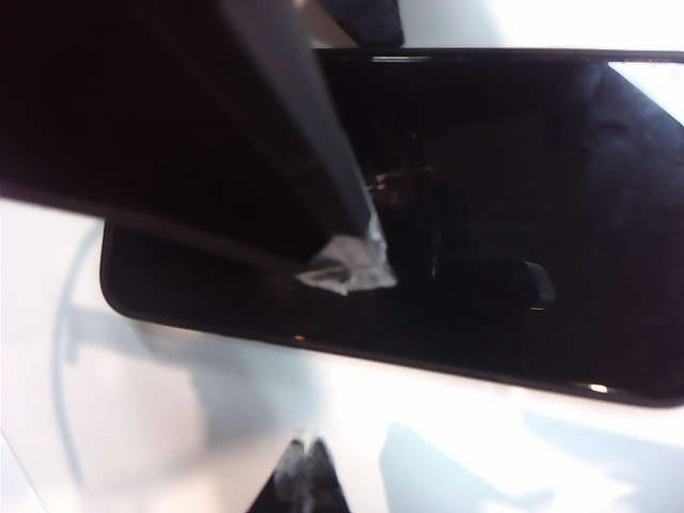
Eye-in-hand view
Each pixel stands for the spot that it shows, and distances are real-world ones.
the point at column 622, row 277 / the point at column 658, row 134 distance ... 35mm
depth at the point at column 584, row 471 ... 120mm
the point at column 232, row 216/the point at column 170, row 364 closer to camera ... the point at column 232, row 216
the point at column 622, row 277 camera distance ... 116mm
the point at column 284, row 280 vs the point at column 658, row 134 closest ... the point at column 658, row 134
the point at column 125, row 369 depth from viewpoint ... 159mm
